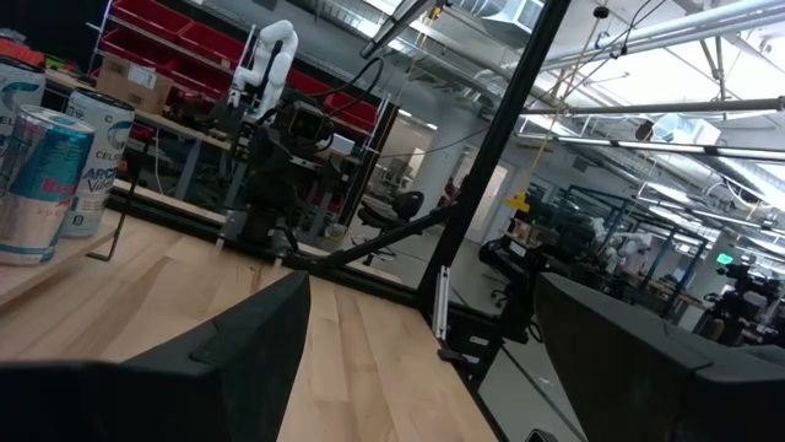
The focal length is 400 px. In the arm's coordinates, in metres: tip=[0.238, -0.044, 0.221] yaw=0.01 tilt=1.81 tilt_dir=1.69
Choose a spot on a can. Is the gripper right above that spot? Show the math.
Can: at (50, 143)
Where the gripper would land: below the picture
Gap right in the picture ≈ -0.297 m
Gap up in the picture ≈ 0.223 m
Picture right, in the arm's axes = (cos(yaw), sin(yaw)) = (cos(0.01), sin(0.01)) = (1.000, 0.010)
Picture up, in the arm's axes = (-sin(yaw), cos(yaw)) = (-0.010, 1.000)
Move = gap right * picture right + gap up * picture up = -0.297 * (1.000, 0.010) + 0.223 * (-0.010, 1.000) = (-0.299, 0.220) m
Target = tip + move = (0.238, -0.044) + (-0.299, 0.220) = (-0.061, 0.176) m
Length of the move = sqrt((-0.299)^2 + 0.220^2) = 0.371 m
Lined up (within 0.02 m)? 0.371 >= 0.02, so no
